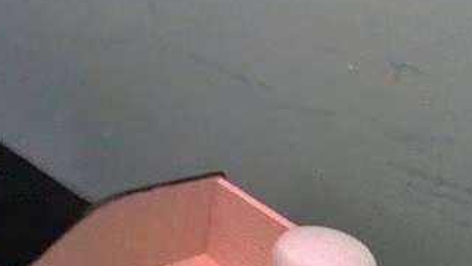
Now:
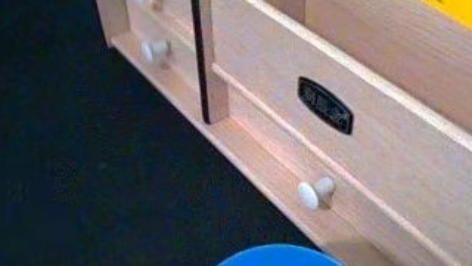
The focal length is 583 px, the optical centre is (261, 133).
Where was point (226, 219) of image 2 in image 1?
out of view
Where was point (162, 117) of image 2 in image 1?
out of view
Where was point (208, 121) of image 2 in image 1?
out of view
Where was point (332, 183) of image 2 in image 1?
out of view
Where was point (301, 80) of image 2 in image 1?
out of view
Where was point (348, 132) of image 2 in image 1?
out of view
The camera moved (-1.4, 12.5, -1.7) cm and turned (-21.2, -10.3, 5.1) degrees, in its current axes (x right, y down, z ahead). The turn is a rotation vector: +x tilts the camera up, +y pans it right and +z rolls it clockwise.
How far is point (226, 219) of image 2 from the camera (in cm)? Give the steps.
Match in image 1: out of view, so can't triangulate
Depth by eye ~ 26.9 cm
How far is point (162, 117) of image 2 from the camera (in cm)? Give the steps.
Match in image 1: out of view, so can't triangulate
Depth by eye ~ 32.3 cm
